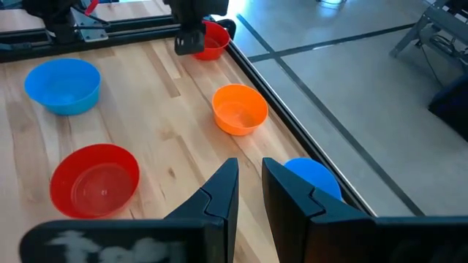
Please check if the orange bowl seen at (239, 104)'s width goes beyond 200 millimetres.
No.
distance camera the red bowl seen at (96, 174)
Looking through the camera, the red bowl seen at (96, 174) is about 394 millimetres away.
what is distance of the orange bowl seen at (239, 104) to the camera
In this image, the depth of the orange bowl seen at (239, 104) is roughly 546 millimetres.
